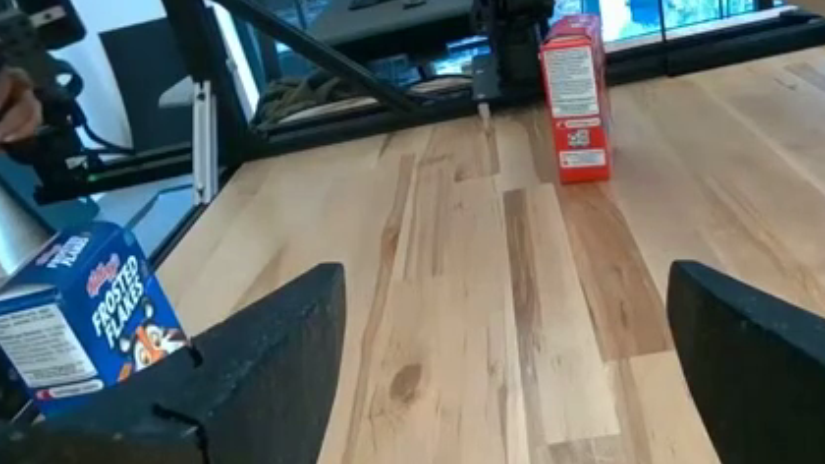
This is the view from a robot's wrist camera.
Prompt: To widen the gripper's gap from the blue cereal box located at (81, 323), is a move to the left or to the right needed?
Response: Right

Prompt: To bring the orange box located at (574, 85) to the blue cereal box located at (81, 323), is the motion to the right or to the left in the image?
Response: Left

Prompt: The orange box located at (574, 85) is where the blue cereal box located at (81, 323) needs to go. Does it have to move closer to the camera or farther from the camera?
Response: Farther

